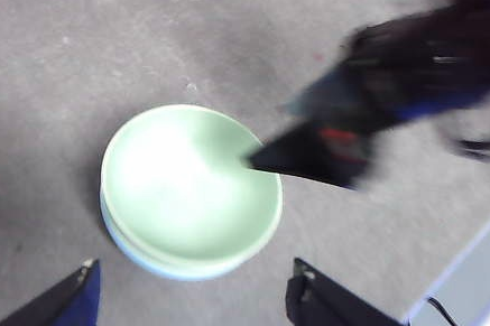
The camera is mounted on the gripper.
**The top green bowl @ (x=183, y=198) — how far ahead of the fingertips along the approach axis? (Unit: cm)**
Approx. 29.0 centimeters.

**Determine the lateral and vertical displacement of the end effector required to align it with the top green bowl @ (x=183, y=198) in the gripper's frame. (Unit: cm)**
It's 1.1 centimeters left and 10.2 centimeters down in the gripper's frame.

